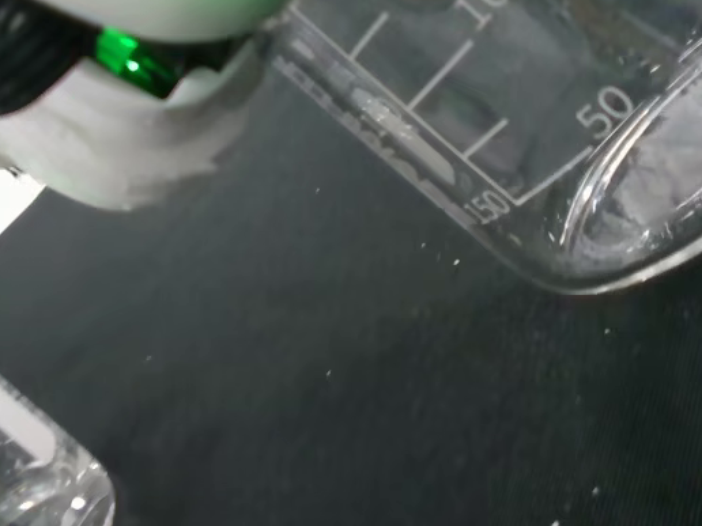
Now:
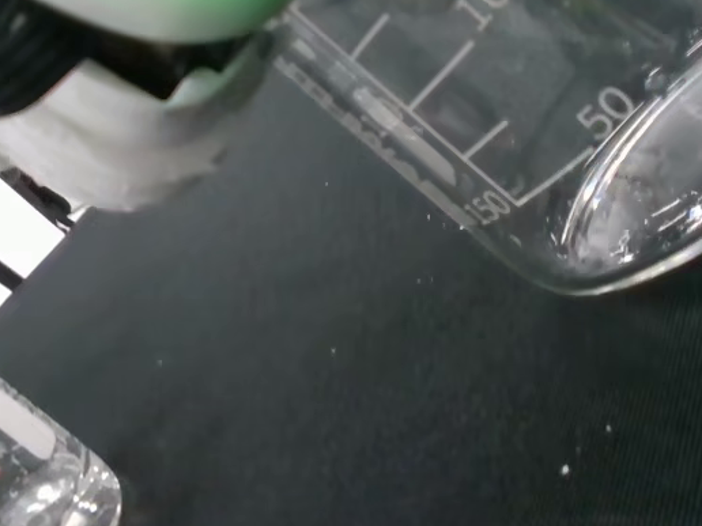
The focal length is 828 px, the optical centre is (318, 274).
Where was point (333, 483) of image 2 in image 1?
[332, 509]
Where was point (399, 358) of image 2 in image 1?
[395, 391]
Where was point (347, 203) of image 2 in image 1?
[340, 220]
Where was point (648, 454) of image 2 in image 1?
[631, 520]
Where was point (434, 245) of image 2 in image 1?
[429, 280]
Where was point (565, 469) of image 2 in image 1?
[555, 525]
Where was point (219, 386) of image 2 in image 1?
[212, 394]
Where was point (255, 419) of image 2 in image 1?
[250, 433]
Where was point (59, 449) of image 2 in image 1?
[58, 450]
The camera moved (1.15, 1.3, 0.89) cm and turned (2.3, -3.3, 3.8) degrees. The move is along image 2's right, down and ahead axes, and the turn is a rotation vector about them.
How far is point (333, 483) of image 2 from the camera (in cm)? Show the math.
Same point in image 1: (332, 509)
Lens distortion: small
Corrected for the turn = (332, 509) rotated by (-2.3, 3.3, -3.8) degrees = (397, 543)
Disparity in x = 397 - 333 = 64 px
Pixels from centre = 397 - 318 = 79 px
Depth = (focal length * move right - pixels from centre * move ahead) / disparity = (828 * 1.15 - 79 * 0.89) / 64 = (952.2 - 70.31) / 64 = 881.89 / 64 = 13.8 cm
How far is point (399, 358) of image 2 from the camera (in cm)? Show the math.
Same point in image 1: (395, 391)
Lens distortion: small
Corrected for the turn = (395, 391) rotated by (-2.3, 3.3, -3.8) degrees = (453, 419)
Disparity in y = 419 - 358 = 61 px
Pixels from centre = 419 - 274 = 145 px
Depth = (focal length * move down - pixels from centre * move ahead) / disparity = (828 * 1.3 - 145 * 0.89) / 61 = (1076.4 - 129.05) / 61 = 947.35 / 61 = 15.5 cm
